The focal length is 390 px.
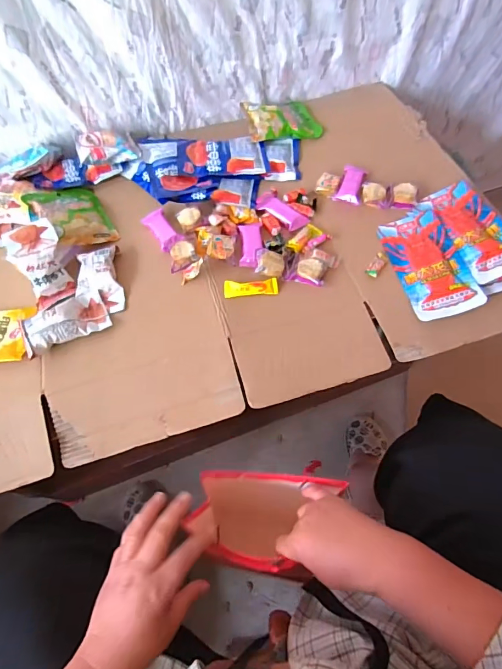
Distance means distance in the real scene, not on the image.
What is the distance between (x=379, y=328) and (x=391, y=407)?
18.81 inches

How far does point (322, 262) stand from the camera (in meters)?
0.635

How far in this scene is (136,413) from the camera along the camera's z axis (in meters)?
0.559

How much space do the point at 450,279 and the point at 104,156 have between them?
63.8 cm

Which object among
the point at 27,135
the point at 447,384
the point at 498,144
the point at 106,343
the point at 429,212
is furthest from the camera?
the point at 498,144

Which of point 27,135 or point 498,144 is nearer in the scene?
point 27,135

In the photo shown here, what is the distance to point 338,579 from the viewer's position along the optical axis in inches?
15.02

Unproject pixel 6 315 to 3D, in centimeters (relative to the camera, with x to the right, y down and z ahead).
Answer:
(-40.0, -3.2, 63.1)

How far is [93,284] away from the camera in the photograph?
0.625 metres

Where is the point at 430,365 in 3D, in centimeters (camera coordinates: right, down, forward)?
(45.8, 7.9, 98.5)

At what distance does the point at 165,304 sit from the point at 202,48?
0.489 meters

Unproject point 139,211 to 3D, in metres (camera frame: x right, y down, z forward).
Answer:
(-0.207, -0.228, 0.713)

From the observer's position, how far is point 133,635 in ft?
1.211

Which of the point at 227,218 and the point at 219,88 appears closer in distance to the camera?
the point at 227,218

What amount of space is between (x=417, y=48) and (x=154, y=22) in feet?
1.794

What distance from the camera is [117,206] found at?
734mm

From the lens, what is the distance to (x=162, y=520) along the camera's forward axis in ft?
1.379

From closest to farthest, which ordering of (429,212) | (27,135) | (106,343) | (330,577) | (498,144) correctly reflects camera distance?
1. (330,577)
2. (106,343)
3. (429,212)
4. (27,135)
5. (498,144)

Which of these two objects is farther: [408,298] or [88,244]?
[88,244]

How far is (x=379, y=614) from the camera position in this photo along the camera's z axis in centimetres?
43.0

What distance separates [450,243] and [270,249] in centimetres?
29.1

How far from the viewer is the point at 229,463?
99.4 cm

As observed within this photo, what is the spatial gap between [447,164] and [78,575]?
91.6cm
